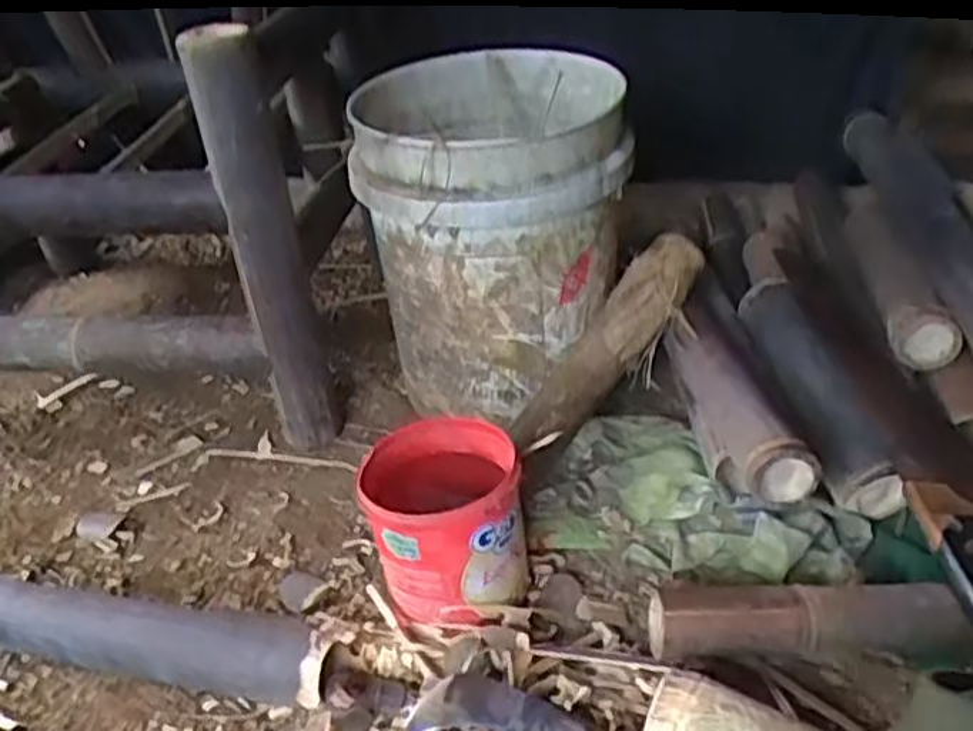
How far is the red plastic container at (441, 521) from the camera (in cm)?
85.3
